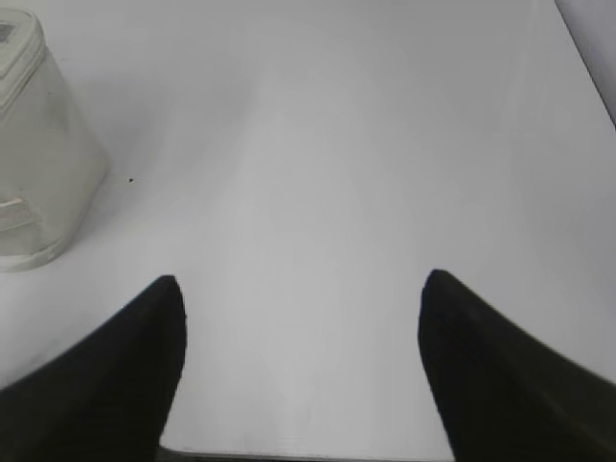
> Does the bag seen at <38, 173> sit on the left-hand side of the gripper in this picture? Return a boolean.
True
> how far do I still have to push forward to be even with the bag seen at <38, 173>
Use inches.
About 8.6 inches, forward only.
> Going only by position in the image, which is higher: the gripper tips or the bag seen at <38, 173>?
The bag seen at <38, 173> is higher in the image.
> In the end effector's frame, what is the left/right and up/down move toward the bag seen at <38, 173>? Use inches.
The gripper should go 7.1 inches to the left and 1.5 inches down.
